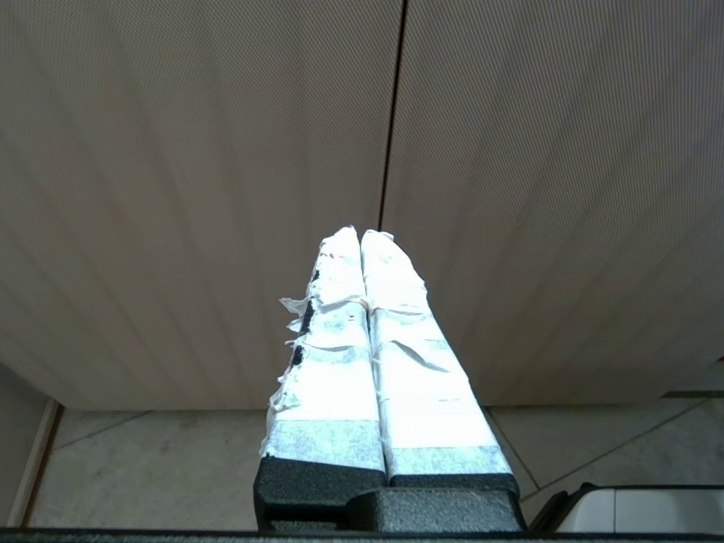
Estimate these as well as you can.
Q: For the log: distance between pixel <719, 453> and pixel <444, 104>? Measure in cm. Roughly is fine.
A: I'd say 74 centimetres.
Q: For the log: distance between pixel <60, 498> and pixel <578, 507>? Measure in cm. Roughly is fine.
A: I'd say 58 centimetres.
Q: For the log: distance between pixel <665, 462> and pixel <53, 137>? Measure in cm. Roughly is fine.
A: I'd say 84 centimetres.
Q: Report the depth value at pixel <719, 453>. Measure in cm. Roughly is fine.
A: Estimated at 75 centimetres.
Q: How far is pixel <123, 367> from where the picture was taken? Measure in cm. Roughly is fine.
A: The depth is 53 centimetres.
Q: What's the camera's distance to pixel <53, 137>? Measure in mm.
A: 279 millimetres from the camera.
